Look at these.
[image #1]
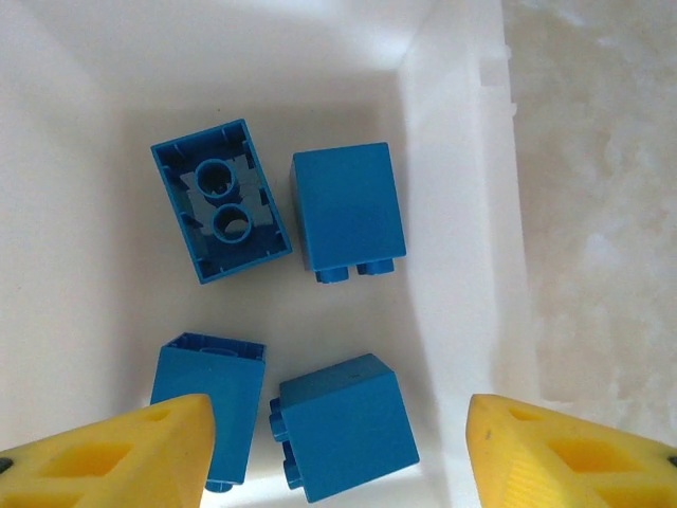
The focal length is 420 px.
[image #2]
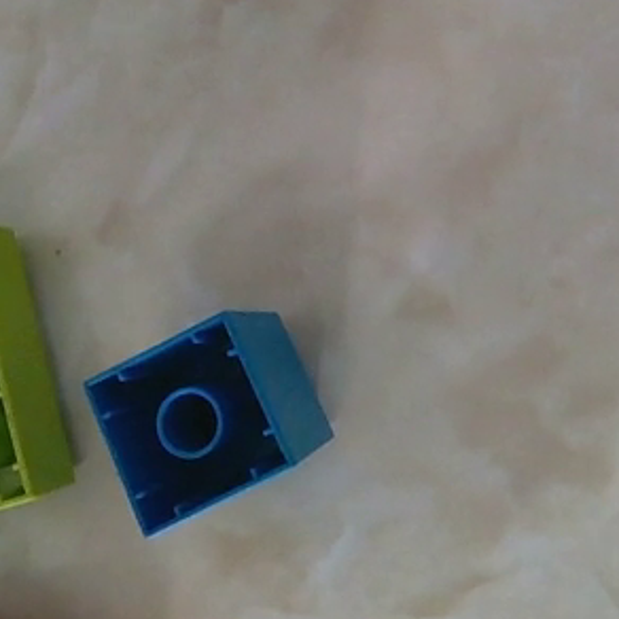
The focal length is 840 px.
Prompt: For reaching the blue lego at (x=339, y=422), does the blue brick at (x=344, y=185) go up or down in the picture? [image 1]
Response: Down.

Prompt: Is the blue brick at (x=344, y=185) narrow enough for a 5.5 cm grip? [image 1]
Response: Yes.

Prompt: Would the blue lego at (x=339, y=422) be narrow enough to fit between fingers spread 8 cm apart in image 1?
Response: Yes.

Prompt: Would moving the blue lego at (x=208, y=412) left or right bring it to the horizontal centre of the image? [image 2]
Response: Right.

